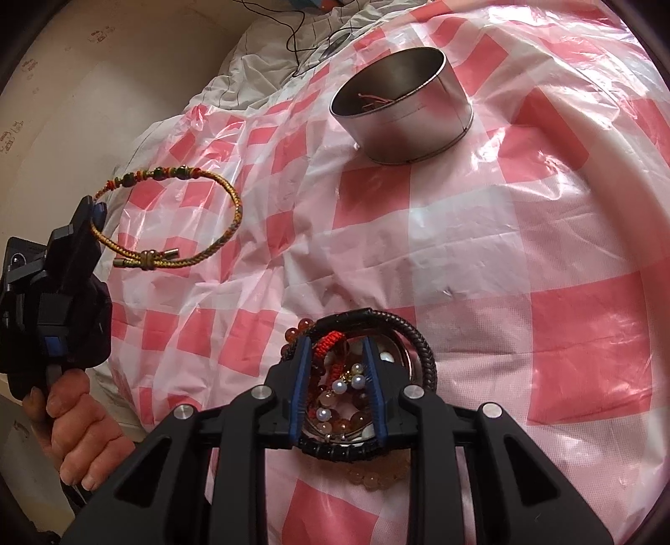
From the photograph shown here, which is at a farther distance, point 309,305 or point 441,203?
point 309,305

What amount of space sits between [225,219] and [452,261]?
0.33 m

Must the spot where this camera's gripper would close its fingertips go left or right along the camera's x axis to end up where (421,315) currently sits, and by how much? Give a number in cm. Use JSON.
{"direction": "right", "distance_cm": 3.9}

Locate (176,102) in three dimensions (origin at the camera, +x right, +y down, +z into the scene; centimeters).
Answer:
(-55.6, -61.8, 60.0)

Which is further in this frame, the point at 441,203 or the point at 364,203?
the point at 364,203

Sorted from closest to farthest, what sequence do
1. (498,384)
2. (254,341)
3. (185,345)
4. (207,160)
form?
(498,384) < (254,341) < (185,345) < (207,160)

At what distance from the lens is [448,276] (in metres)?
0.11

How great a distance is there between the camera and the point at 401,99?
0.379 feet

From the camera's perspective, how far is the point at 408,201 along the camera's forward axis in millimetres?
142

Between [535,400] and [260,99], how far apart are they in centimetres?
78.4

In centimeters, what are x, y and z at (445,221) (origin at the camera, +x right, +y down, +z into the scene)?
(5.6, -3.1, 12.1)

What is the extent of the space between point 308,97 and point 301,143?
0.14 meters

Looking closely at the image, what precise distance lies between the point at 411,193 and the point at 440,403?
117mm

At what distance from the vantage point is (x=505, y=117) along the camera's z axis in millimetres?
114

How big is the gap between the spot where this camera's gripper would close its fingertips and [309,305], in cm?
5.6

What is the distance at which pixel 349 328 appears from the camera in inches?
5.25

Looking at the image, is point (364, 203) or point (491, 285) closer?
point (491, 285)

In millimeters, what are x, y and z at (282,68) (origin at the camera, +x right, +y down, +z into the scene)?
(-153, -604, 535)

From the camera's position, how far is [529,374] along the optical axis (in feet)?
0.24

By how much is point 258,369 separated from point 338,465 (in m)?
0.10

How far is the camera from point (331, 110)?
0.16m

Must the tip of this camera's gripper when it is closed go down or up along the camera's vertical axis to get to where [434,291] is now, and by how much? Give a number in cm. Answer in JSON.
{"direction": "up", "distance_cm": 3.2}

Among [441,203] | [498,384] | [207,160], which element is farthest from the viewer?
[207,160]

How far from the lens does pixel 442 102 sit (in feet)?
0.39

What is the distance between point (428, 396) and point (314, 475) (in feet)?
0.29

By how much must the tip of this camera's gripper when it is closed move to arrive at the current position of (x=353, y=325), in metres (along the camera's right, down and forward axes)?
(0.008, -0.014, 0.003)

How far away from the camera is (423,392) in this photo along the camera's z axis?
0.254 feet
